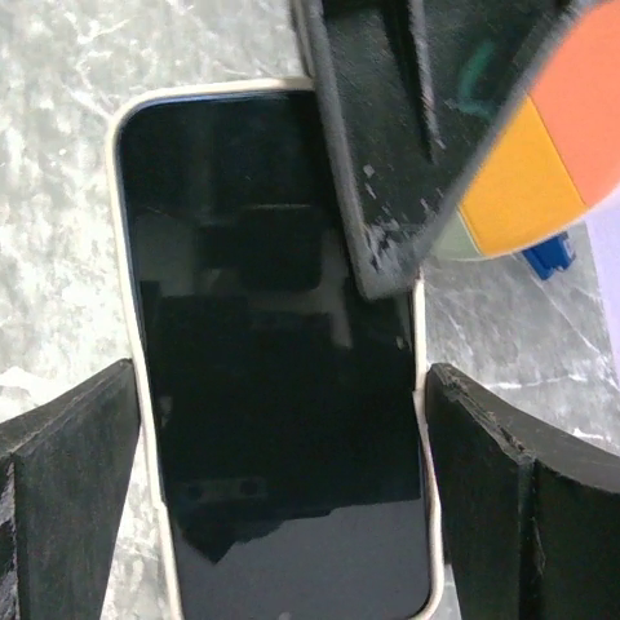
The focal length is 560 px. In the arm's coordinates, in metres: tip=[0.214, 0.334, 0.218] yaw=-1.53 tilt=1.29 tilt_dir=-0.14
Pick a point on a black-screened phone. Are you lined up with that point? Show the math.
Black-screened phone: at (275, 389)
Where the gripper would land if lowered vertically: (288, 377)
Error right in the picture ≈ -0.004 m
Error up in the picture ≈ -0.004 m
Picture right, in the arm's axes = (cos(yaw), sin(yaw)) = (cos(-1.53), sin(-1.53)) = (0.041, -0.999)
Picture up, in the arm's axes = (-sin(yaw), cos(yaw)) = (0.999, 0.041)
Move = error right * picture right + error up * picture up = -0.004 * (0.041, -0.999) + (-0.004) * (0.999, 0.041) = (-0.004, 0.004) m
Target = tip + move = (0.214, 0.334) + (-0.004, 0.004) = (0.210, 0.338) m
Length of the move = sqrt((-0.004)^2 + 0.004^2) = 0.006 m
Lined up (within 0.02 m)? 0.006 < 0.02, so yes
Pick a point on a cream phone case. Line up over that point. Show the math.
Cream phone case: at (124, 261)
Where the gripper would land if lowered vertically: (288, 377)
Error right in the picture ≈ -0.045 m
Error up in the picture ≈ 0.025 m
Picture right, in the arm's axes = (cos(yaw), sin(yaw)) = (cos(-1.53), sin(-1.53)) = (0.041, -0.999)
Picture up, in the arm's axes = (-sin(yaw), cos(yaw)) = (0.999, 0.041)
Move = error right * picture right + error up * picture up = -0.045 * (0.041, -0.999) + 0.025 * (0.999, 0.041) = (0.023, 0.046) m
Target = tip + move = (0.214, 0.334) + (0.023, 0.046) = (0.237, 0.380) m
Length of the move = sqrt(0.023^2 + 0.046^2) = 0.051 m
Lined up before moving (within 0.02 m)? 0.051 >= 0.02, so no
